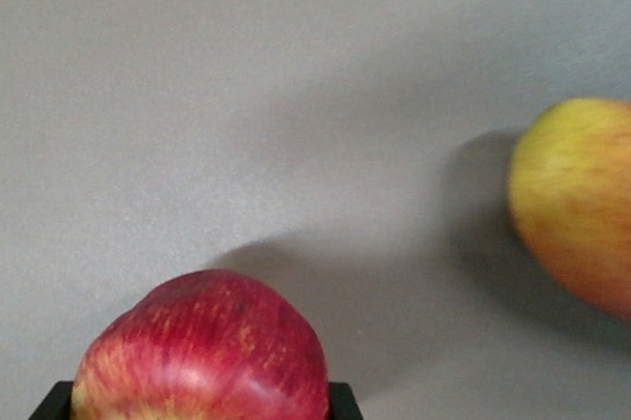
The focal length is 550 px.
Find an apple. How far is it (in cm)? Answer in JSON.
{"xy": [198, 419], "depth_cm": 12.2}
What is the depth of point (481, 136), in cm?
19.1
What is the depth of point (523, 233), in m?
0.17
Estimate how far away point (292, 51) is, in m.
0.20
